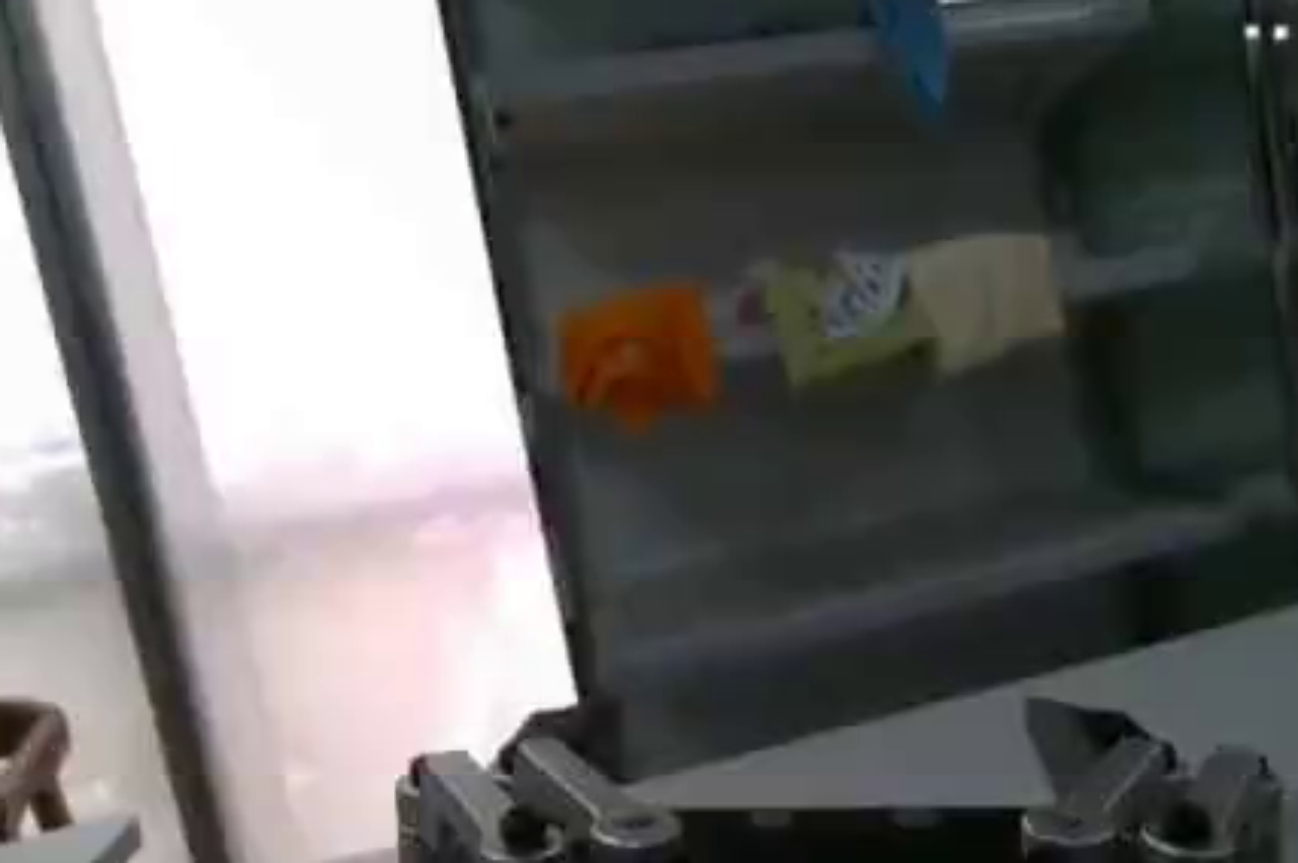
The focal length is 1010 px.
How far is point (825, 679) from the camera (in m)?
1.620
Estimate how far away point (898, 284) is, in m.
1.253
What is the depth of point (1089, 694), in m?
0.690
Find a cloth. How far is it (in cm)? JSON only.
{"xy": [633, 341], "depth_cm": 117.2}
